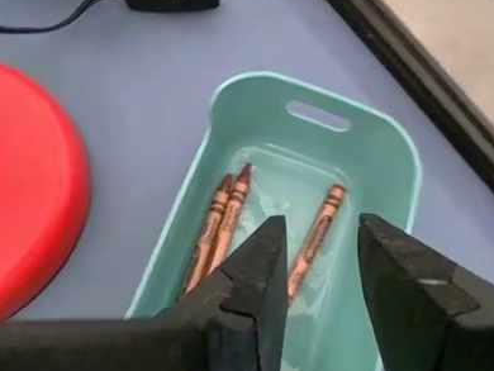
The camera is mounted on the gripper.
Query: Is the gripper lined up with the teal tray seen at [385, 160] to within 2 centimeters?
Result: no
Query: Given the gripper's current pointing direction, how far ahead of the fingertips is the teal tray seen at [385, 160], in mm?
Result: 104 millimeters
